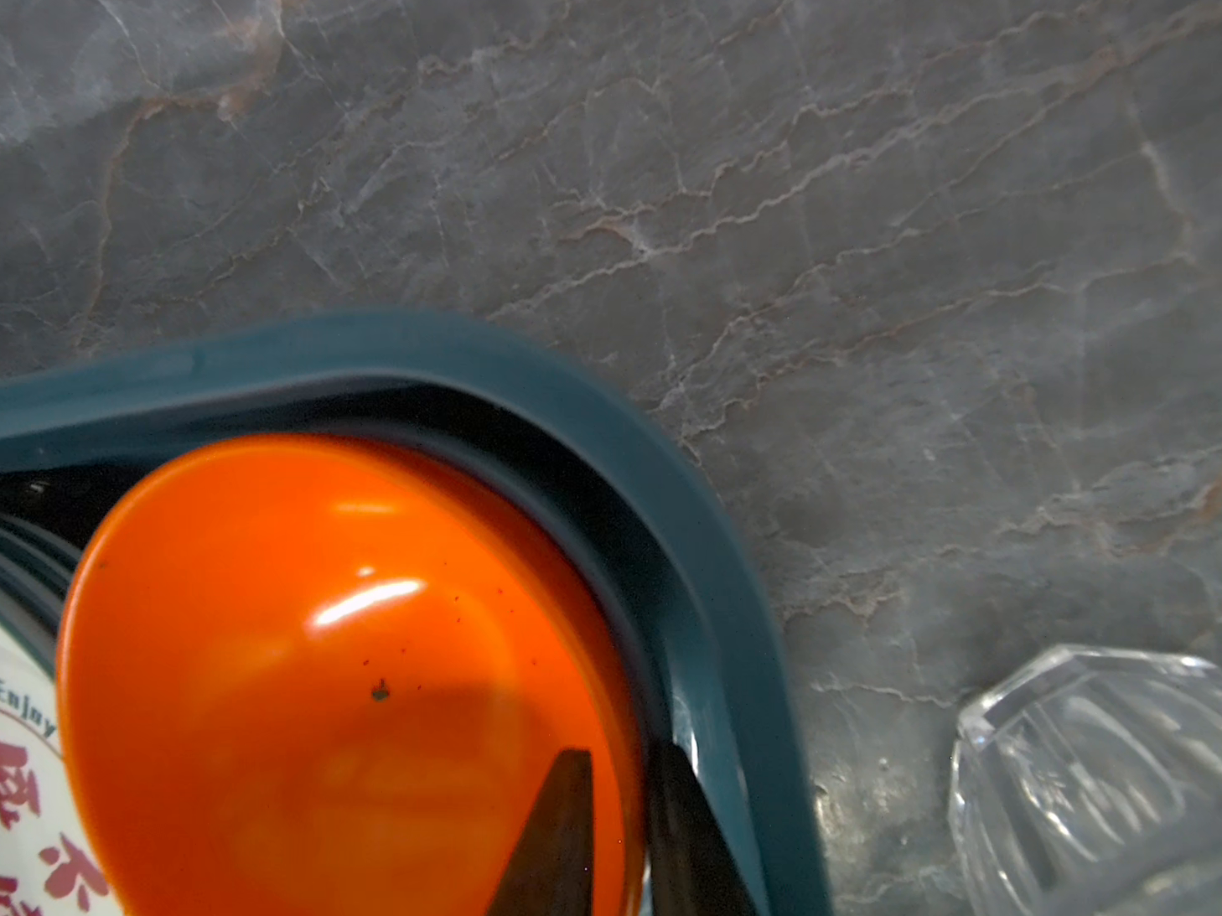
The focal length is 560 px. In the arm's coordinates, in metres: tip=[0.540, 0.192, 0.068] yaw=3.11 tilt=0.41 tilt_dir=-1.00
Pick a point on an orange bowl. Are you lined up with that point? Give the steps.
Orange bowl: pixel (341, 659)
Spot straight below the gripper: (657, 633)
Offset right in the image ~ -0.064 m
Offset up in the image ~ 0.003 m
Image right, in the arm's axes = (cos(yaw), sin(yaw)) = (cos(3.11), sin(3.11)) = (-1.000, 0.032)
Image up, in the arm's axes = (-sin(yaw), cos(yaw)) = (-0.032, -1.000)
Move = offset right * image right + offset up * image up = -0.064 * (-1.000, 0.032) + 0.003 * (-0.032, -1.000) = (0.064, -0.005) m
New position = tip + move = (0.540, 0.192) + (0.064, -0.005) = (0.604, 0.187) m
Length of the move = sqrt(0.064**2 + (-0.005)**2) = 0.064 m
Lined up (within 0.02 m)? 0.064 >= 0.02, so no
